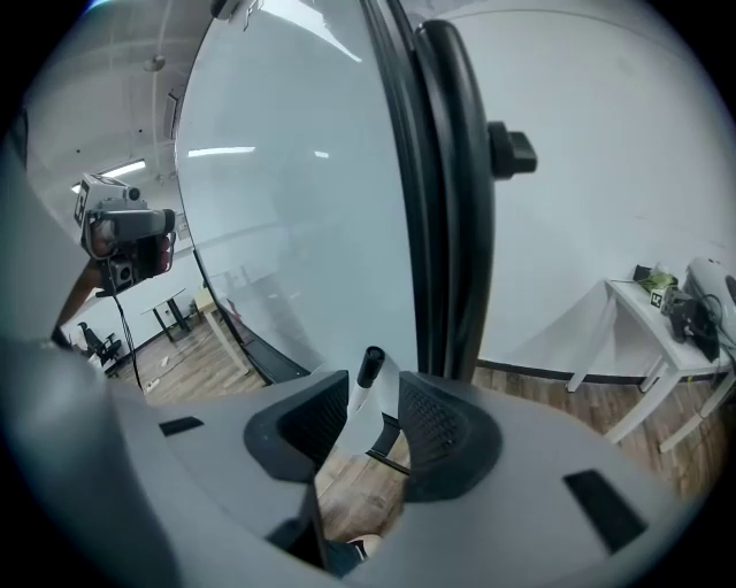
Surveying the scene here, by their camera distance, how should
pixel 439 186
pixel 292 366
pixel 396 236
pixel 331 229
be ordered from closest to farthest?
1. pixel 439 186
2. pixel 396 236
3. pixel 331 229
4. pixel 292 366

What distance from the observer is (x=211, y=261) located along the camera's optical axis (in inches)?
18.79

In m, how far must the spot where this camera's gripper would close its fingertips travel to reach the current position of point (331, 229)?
0.10

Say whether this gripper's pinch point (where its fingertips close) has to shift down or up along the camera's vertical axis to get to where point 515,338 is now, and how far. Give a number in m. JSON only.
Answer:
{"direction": "down", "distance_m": 0.264}

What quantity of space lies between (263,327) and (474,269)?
41.3cm

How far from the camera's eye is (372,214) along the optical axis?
0.10 metres

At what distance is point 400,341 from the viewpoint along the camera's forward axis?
0.13m

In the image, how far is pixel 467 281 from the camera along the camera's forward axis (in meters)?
0.07

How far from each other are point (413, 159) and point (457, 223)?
0.04 metres

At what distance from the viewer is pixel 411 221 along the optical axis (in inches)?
3.29

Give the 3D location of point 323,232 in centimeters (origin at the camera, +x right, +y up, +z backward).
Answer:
(-3.6, 4.4, -12.5)

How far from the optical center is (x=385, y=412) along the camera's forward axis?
19.3 cm

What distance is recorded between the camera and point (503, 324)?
94.8 cm

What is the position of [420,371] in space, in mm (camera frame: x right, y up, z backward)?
(39, -65, -128)

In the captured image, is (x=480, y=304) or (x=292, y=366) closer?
(x=480, y=304)

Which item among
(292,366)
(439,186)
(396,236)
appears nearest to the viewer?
(439,186)

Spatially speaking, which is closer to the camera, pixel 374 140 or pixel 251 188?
pixel 374 140

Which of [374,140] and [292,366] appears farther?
[292,366]

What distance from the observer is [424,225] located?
0.08m

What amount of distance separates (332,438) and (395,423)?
0.454 ft

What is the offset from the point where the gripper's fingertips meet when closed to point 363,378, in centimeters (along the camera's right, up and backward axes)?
(0.0, -2.8, -4.3)

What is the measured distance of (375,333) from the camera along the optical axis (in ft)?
0.47

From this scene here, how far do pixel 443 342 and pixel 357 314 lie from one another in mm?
72

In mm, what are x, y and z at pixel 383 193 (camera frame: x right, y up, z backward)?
(7, 54, -88)

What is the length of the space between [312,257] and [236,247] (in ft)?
0.72

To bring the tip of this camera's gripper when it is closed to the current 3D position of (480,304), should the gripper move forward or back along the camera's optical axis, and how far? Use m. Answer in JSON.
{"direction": "back", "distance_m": 0.032}
